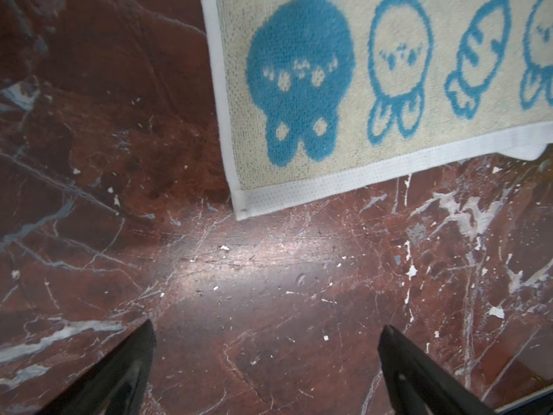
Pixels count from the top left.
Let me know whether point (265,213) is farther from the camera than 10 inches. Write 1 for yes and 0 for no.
0
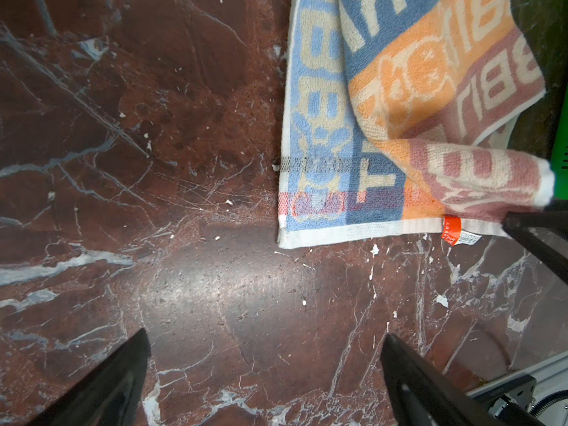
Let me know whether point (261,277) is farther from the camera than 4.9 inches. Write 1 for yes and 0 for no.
1
